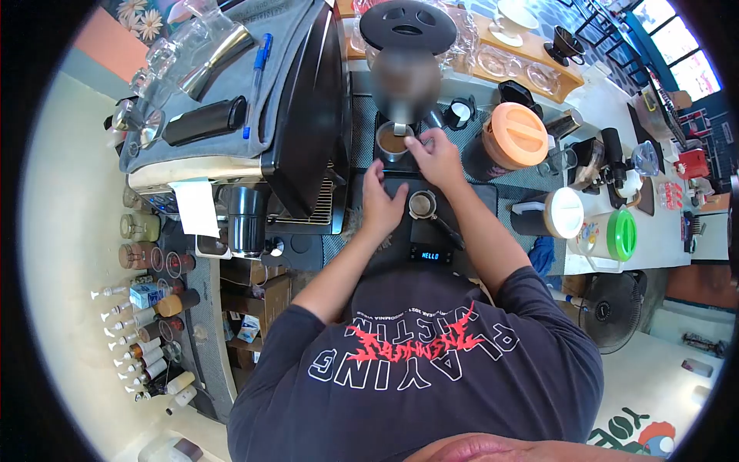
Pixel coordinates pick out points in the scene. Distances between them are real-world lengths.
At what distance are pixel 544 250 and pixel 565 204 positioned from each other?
246 millimetres

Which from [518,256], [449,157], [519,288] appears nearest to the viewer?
[519,288]

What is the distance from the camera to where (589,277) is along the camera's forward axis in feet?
4.762

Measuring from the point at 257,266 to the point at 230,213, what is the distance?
3.270 feet

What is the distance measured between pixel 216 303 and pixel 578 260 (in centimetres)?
139.9

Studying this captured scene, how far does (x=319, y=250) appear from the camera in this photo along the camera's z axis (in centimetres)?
67.6

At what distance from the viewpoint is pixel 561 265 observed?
69.9cm

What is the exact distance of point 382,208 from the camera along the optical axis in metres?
0.499

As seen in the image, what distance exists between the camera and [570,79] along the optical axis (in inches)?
16.72

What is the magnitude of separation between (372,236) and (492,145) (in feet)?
1.088

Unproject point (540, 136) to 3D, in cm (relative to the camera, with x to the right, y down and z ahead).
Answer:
(35.1, -21.0, 42.0)

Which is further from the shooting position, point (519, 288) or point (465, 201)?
point (465, 201)

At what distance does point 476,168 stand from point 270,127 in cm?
62.7

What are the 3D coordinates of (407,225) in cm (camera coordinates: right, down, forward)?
(6.3, -1.0, 66.6)

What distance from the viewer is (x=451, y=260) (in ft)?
2.147

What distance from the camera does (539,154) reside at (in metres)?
0.433

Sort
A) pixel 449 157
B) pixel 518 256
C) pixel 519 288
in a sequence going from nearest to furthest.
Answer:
1. pixel 519 288
2. pixel 518 256
3. pixel 449 157

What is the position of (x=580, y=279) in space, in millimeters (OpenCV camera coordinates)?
(1682, 434, 1479)

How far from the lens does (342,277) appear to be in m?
0.447

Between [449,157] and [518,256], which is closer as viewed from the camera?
[518,256]

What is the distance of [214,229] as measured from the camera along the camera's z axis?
21.5 centimetres

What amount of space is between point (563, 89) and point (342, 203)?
0.758 metres
